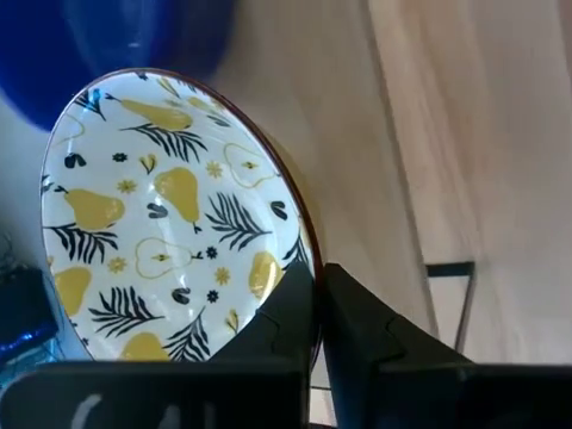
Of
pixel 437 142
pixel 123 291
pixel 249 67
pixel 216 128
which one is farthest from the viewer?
pixel 437 142

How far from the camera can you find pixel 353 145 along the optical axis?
16.5 cm

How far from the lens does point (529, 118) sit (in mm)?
251

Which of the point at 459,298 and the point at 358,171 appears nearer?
the point at 358,171

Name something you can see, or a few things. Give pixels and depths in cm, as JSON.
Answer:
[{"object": "mini bowl", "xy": [160, 227], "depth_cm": 15.4}]

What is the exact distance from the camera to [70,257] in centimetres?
15.1

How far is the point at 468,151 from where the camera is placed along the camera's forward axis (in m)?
0.275

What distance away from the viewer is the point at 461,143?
27.6 cm

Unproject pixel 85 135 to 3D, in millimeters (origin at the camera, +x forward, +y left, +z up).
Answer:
(136, 71, 28)

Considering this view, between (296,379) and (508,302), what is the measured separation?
308 mm

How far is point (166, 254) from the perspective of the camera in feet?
0.508

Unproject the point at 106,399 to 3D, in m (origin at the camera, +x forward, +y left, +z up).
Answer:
(0.035, 0.016, -0.017)

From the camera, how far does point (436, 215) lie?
299mm

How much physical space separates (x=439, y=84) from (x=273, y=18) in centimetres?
15.5

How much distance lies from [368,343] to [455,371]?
0.026 m

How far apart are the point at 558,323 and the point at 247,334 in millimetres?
297

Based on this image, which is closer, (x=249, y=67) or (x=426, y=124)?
(x=249, y=67)

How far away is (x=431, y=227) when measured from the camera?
0.303 meters
